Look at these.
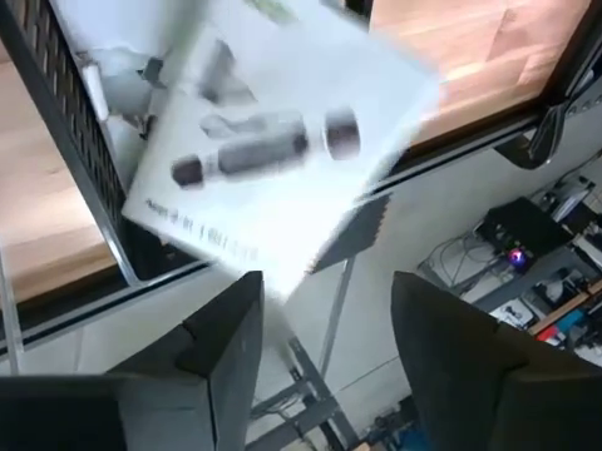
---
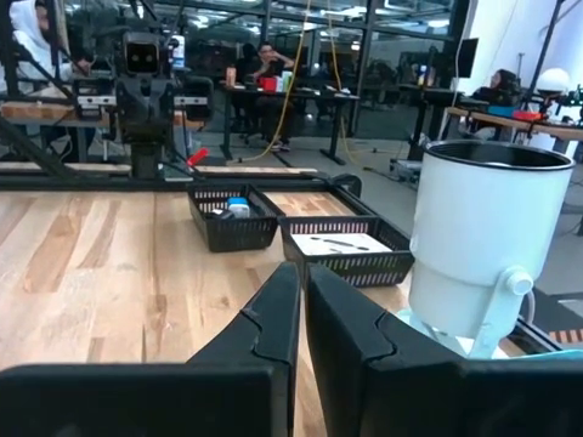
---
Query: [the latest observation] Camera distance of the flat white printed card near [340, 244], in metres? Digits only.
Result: 0.51
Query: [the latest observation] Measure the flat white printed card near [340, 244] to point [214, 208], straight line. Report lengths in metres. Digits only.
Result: 0.23
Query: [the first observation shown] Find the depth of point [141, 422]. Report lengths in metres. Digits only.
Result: 0.04
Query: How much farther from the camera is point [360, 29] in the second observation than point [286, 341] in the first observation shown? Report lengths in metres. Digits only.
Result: 1.79
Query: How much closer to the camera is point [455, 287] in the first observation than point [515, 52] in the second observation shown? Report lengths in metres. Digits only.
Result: 0.83
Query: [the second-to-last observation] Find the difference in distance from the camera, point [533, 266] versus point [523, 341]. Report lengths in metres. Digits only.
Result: 2.78
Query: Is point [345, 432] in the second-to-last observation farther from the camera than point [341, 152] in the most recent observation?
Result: no
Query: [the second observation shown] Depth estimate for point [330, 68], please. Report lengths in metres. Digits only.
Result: 4.50
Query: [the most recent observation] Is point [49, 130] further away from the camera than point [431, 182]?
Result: yes
